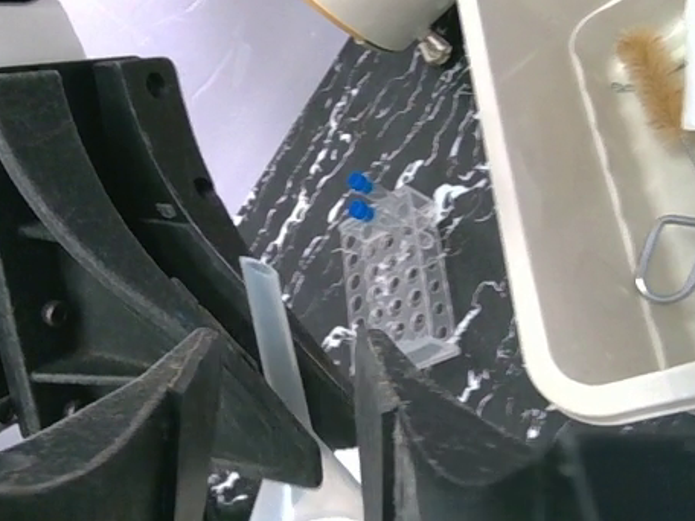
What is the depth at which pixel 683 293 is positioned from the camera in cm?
35.8

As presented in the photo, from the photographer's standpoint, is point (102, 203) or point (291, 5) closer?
point (102, 203)

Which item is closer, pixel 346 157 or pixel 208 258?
pixel 208 258

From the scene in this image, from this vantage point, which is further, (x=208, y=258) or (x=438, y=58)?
(x=438, y=58)

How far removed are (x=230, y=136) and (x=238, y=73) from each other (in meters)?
0.073

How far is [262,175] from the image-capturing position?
746 mm

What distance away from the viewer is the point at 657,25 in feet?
1.372

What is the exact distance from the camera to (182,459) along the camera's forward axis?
0.116 m

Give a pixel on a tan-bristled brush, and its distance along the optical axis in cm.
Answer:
(640, 66), 41.3 cm

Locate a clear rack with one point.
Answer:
(403,287)

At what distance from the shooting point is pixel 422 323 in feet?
1.597

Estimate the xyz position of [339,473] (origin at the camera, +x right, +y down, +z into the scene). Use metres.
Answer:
(-0.002, 0.051, 0.159)

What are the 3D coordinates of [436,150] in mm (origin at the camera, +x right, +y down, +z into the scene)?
(73, -92, 552)

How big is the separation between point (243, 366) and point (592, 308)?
200mm

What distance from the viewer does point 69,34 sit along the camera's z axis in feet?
0.619

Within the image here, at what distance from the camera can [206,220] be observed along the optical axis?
0.597ft

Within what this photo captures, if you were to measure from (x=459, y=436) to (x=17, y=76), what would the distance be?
0.131 meters

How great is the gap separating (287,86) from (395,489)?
0.687 m

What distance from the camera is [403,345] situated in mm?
491
